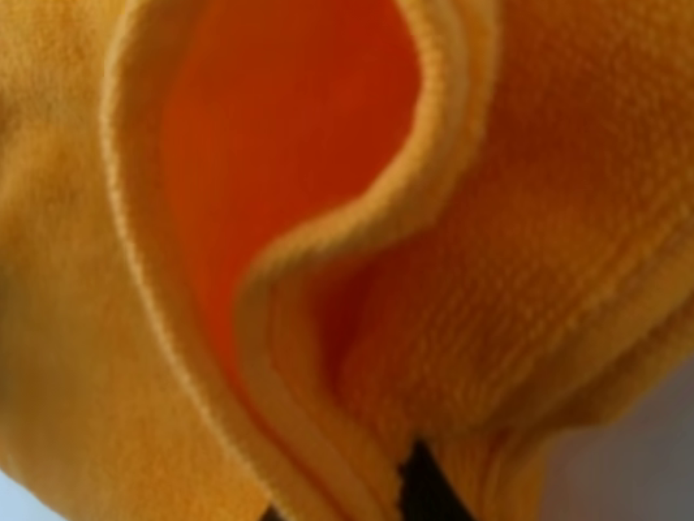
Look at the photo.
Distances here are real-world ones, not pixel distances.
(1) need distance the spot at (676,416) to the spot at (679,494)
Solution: 1.4 cm.
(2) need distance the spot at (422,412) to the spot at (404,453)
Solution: 0.6 cm.
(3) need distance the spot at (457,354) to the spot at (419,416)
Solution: 1.0 cm.
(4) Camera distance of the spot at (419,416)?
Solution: 10.6 cm.
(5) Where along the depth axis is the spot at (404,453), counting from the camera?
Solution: 10.5 cm.
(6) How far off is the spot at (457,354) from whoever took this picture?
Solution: 10.6 cm.
